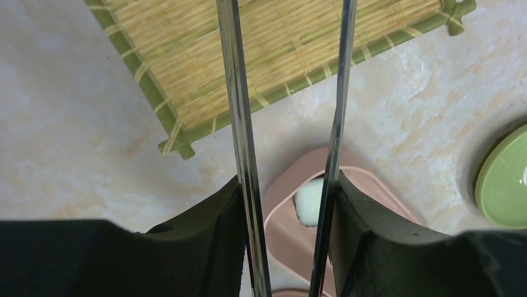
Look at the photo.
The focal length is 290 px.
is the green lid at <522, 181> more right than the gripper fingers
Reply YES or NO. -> YES.
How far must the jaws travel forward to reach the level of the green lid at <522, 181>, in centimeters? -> Roughly 6 cm.
